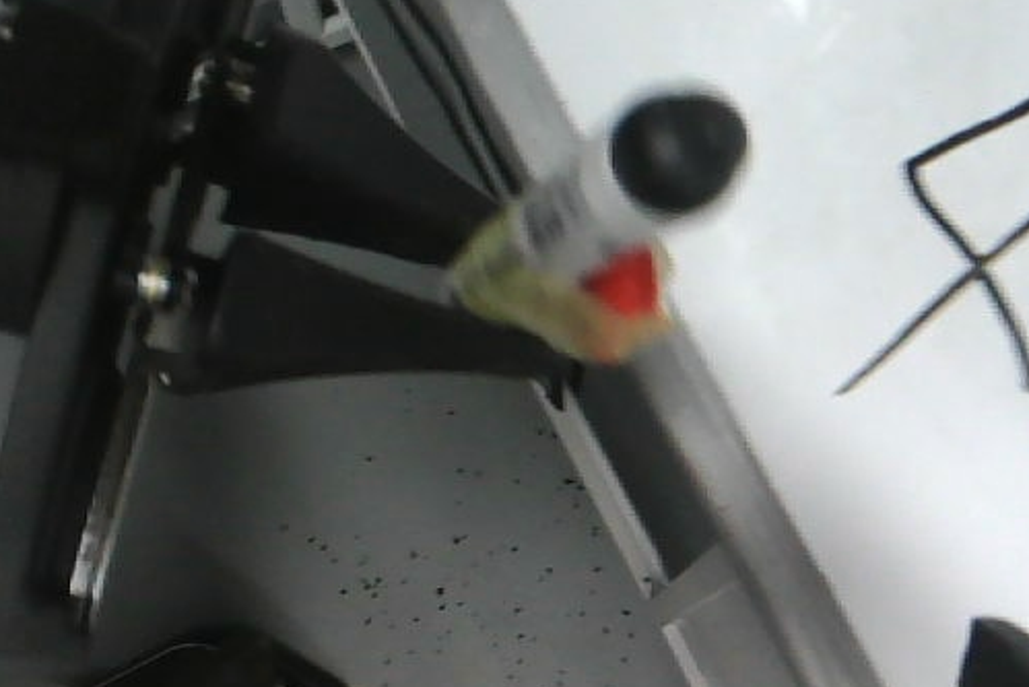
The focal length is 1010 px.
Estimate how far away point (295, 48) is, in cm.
16.2
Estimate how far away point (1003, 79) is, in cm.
22.3
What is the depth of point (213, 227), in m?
0.161
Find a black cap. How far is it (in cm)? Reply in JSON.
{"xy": [681, 143], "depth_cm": 11.2}
